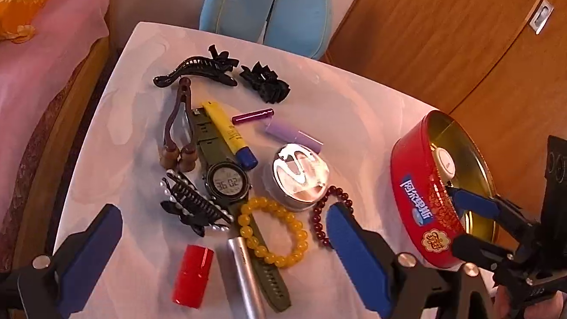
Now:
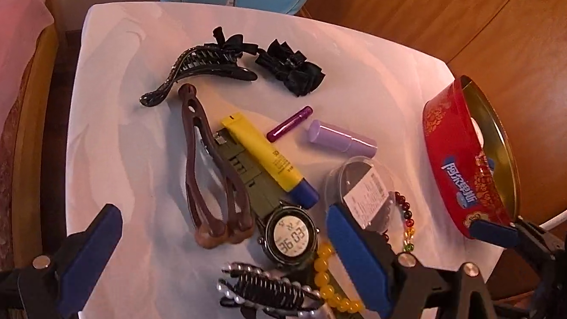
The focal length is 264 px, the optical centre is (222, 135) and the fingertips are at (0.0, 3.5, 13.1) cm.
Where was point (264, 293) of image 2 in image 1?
[190, 202]
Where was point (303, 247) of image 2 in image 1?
[235, 191]
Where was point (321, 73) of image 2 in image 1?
[287, 88]
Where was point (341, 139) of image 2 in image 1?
[290, 132]
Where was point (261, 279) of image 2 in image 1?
[191, 192]
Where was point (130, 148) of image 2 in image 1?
[139, 106]
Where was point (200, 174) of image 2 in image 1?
[177, 128]
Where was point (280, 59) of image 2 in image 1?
[258, 75]
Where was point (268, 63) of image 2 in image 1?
[249, 77]
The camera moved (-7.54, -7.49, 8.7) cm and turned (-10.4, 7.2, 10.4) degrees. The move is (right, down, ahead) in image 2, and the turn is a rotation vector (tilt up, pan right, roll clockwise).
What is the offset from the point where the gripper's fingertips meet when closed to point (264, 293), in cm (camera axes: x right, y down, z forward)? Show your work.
In image 1: (190, 202)
Lens distortion: too large to triangulate
Depth: about 14.1 cm
Right of the camera: about 2.6 cm
Down from the camera: about 9.8 cm
From the fingertips = (right, down, depth) - fingertips = (2.6, 9.8, 14.1) - (0.0, 3.5, 13.1) = (2.6, 6.3, 1.0) cm
Between the fingers? no
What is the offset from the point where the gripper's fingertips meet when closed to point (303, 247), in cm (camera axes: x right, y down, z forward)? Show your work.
In image 1: (235, 191)
Lens distortion: too large to triangulate
Depth: about 17.7 cm
Right of the camera: about 6.0 cm
Down from the camera: about 8.3 cm
From the fingertips = (right, down, depth) - fingertips = (6.0, 8.3, 17.7) - (0.0, 3.5, 13.1) = (6.0, 4.8, 4.6) cm
Between the fingers? no
